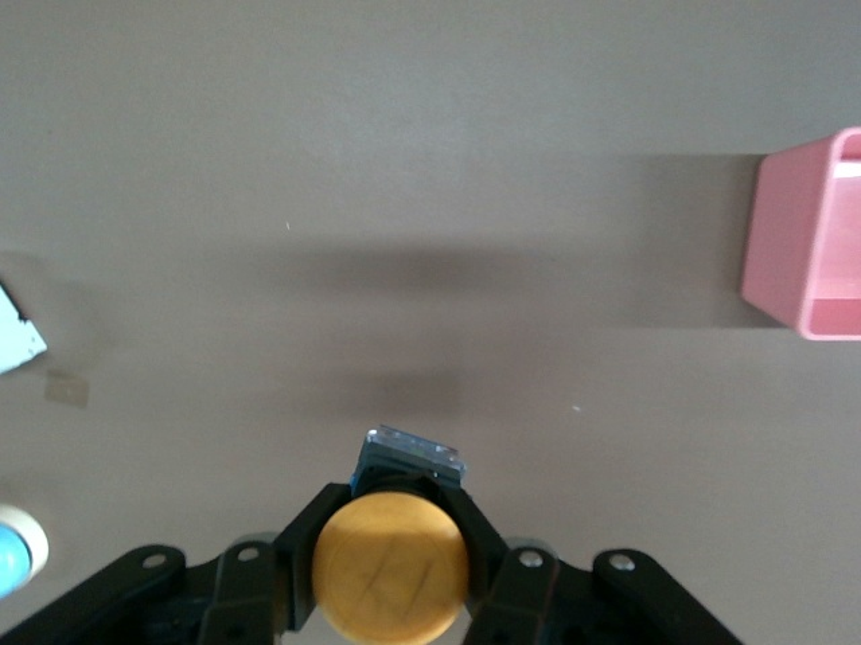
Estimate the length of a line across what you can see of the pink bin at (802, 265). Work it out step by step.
Physical size: about 10.2 cm
Edges: (801, 145), (801, 333)
Apparent size = 333 - 145 = 188 px
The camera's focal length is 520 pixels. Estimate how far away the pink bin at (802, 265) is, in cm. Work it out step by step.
Distance from the camera = focal length * physical size / apparent size = 520 * 10.2 / 188 = 28.2 cm
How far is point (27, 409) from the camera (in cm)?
35.8
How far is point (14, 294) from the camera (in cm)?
33.8
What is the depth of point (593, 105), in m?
0.314
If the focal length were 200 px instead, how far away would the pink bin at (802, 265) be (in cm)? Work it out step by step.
Distance from the camera = focal length * physical size / apparent size = 200 * 10.2 / 188 = 10.9 cm
